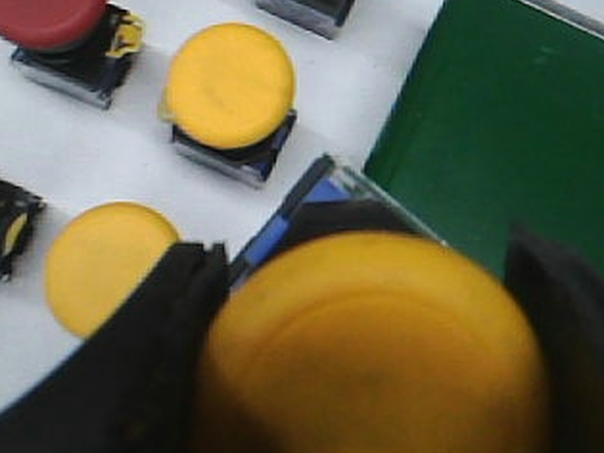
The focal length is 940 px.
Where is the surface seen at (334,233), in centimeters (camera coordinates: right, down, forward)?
(0.5, 0.1, 14.7)

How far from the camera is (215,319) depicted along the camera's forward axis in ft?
0.36

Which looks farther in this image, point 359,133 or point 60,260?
point 359,133

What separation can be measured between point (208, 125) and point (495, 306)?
0.18m

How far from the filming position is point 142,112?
0.35m

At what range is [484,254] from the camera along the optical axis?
277 millimetres

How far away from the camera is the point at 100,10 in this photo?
280mm

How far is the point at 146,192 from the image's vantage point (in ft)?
1.13

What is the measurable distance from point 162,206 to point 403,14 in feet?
0.39

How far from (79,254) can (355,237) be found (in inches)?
6.83

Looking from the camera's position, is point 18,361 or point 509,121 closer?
point 509,121

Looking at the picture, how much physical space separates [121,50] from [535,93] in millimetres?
138

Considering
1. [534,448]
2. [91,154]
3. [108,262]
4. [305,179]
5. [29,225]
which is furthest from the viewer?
[91,154]

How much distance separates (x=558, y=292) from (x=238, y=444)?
3.9 centimetres

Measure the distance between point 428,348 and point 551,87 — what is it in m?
0.20

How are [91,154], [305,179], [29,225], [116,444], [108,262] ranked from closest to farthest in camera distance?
[116,444] → [305,179] → [108,262] → [29,225] → [91,154]

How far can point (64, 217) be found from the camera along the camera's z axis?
34.4 centimetres

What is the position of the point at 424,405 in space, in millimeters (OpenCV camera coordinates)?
(13, 18, 99)

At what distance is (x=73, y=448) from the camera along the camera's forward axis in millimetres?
77

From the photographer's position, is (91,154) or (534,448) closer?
(534,448)

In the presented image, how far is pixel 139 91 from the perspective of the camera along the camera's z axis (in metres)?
0.35

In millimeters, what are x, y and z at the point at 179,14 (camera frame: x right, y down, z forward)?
(-47, -81, 356)

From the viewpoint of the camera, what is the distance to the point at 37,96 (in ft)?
1.15
